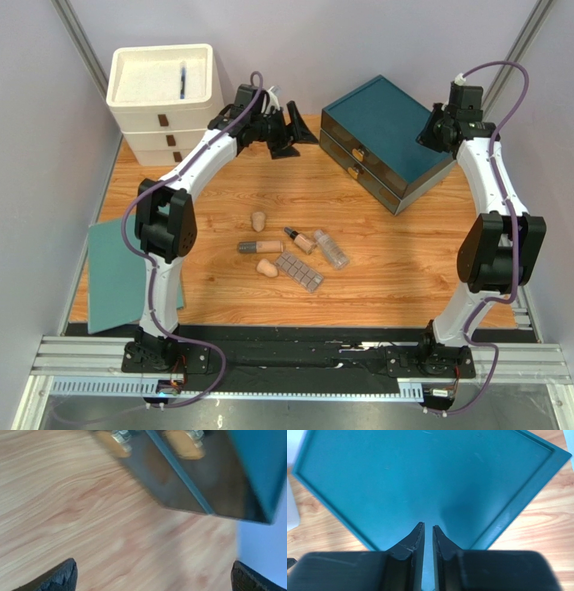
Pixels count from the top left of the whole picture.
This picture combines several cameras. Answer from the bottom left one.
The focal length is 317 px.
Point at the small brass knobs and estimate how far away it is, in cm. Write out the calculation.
Position in the image: (183, 434)
Opposite edges: (173, 449), (204, 434)
Size in pixels = √((204 − 173)² + (449 − 434)²) = 34 px
Physical size ≈ 2.9 cm
Depth = focal length × physical size ÷ size in pixels = 317 × 2.9 ÷ 34 = 27.0 cm
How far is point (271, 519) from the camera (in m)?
0.358
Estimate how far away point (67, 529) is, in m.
0.335
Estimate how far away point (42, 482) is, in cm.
30.3
